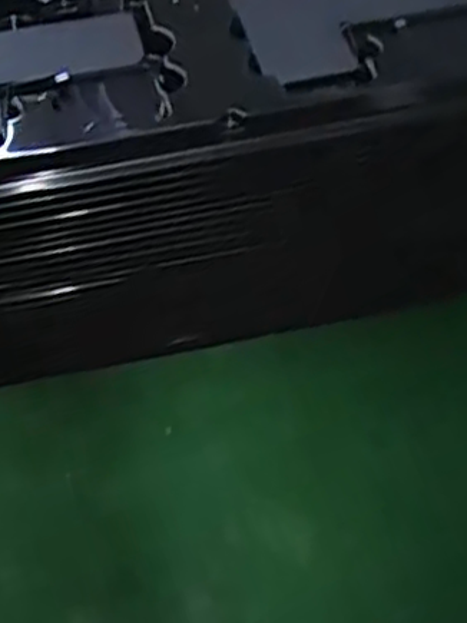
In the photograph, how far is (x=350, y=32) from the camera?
37.1cm

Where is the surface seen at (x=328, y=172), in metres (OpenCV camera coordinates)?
(0.037, -0.055, 0.369)

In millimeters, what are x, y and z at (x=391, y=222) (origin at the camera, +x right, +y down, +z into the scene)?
(67, -38, 405)

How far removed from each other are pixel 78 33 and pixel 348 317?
0.611 feet

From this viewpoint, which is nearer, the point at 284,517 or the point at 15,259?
the point at 15,259

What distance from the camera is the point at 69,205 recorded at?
0.339m

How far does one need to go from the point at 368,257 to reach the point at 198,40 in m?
0.126

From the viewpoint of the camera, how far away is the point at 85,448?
15.97 inches

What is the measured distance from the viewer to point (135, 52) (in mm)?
364

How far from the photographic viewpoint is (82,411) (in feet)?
1.370

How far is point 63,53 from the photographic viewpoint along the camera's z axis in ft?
1.162

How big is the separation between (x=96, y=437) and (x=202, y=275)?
0.089 m

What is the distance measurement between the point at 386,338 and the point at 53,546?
18.3 cm

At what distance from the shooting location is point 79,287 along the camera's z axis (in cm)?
38.5

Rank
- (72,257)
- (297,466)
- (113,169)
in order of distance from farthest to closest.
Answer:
(297,466) → (72,257) → (113,169)

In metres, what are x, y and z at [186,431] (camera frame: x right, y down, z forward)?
(-0.022, 0.055, 0.415)

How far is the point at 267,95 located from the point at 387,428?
0.526 feet

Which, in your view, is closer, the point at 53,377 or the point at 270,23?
the point at 270,23

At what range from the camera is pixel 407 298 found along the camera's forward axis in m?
0.456

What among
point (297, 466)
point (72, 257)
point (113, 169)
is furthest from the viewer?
point (297, 466)

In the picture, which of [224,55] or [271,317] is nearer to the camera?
[224,55]

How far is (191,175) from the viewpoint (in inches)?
13.58

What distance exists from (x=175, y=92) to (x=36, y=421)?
0.547 ft
